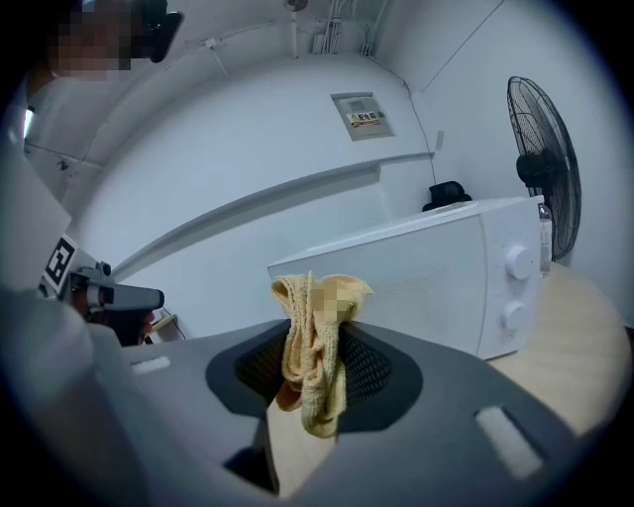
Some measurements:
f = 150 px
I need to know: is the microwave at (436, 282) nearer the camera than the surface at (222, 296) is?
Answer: Yes.
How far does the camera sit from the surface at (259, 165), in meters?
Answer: It's about 1.00 meters away.
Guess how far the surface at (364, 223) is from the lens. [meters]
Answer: I'd say 1.24 meters.
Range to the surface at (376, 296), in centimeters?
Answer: 20 centimeters.
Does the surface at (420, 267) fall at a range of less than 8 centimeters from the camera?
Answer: No.
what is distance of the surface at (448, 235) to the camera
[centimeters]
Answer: Around 14 centimeters.
